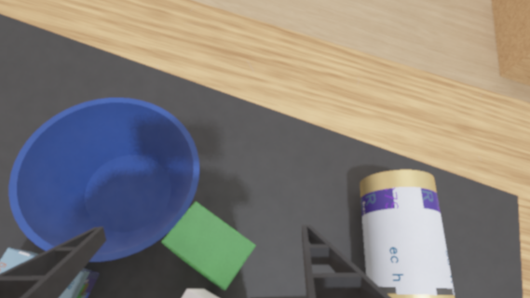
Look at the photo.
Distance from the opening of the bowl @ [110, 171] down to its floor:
52 millimeters
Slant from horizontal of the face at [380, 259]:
65°
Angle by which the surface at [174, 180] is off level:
59°
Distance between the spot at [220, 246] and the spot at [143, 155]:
146 millimeters
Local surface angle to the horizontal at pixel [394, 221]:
38°
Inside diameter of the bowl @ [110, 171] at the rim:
113 millimeters
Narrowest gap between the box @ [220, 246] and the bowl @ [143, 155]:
8 millimeters
